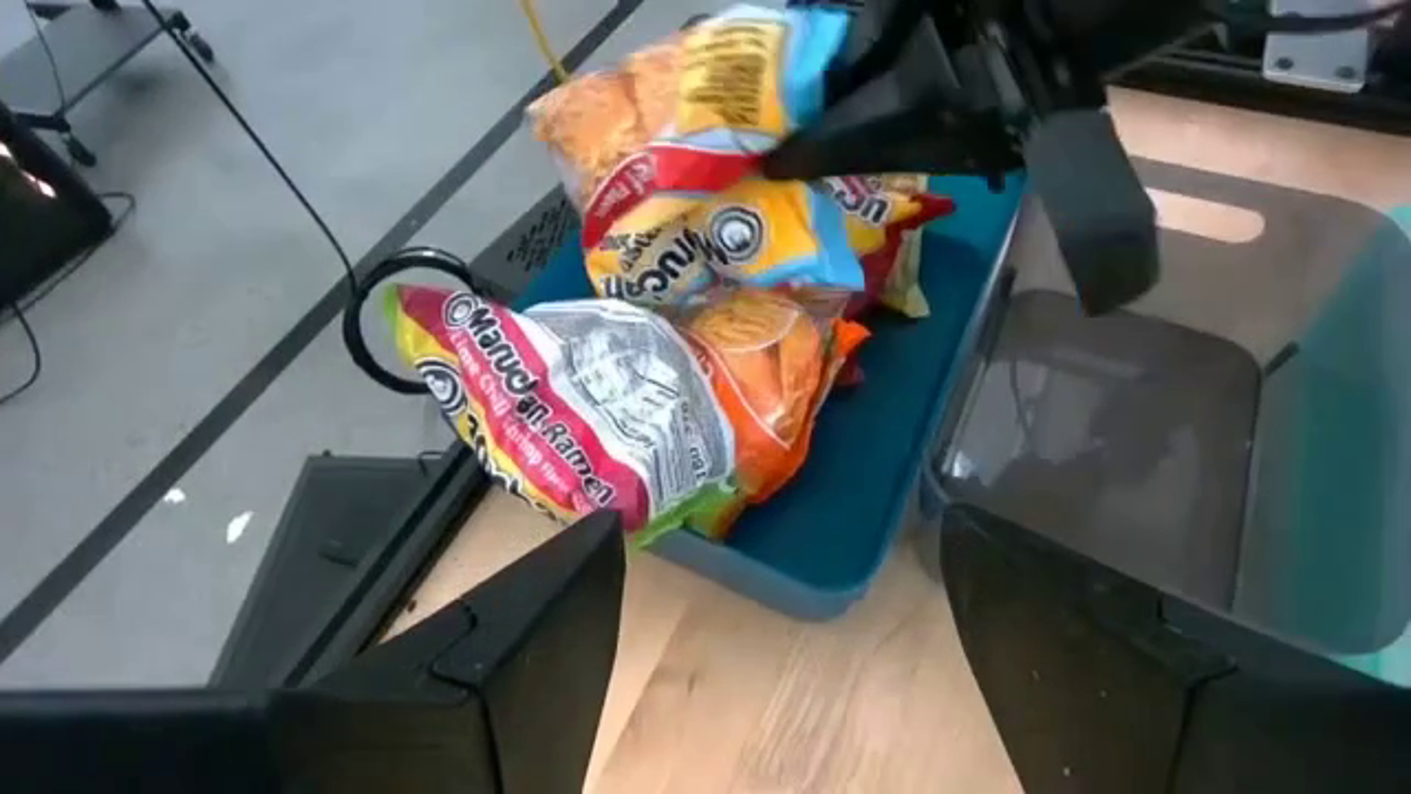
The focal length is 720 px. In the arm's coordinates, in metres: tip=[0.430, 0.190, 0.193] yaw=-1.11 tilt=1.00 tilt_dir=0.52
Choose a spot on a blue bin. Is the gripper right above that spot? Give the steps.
Blue bin: pixel (801, 554)
Spot straight below the gripper: (783, 768)
Error right in the picture ≈ 0.012 m
Error up in the picture ≈ 0.081 m
Picture right, in the arm's axes = (cos(yaw), sin(yaw)) = (cos(-1.11), sin(-1.11)) = (0.445, -0.896)
Picture up, in the arm's axes = (-sin(yaw), cos(yaw)) = (0.896, 0.445)
Move = error right × picture right + error up × picture up = 0.012 × (0.445, -0.896) + 0.081 × (0.896, 0.445) = (0.078, 0.025) m
Target = tip + move = (0.430, 0.190) + (0.078, 0.025) = (0.508, 0.215) m
Length of the move = √(0.078² + 0.025²) = 0.082 m
Lined up (within 0.02 m)? 0.082 ≥ 0.02, so no
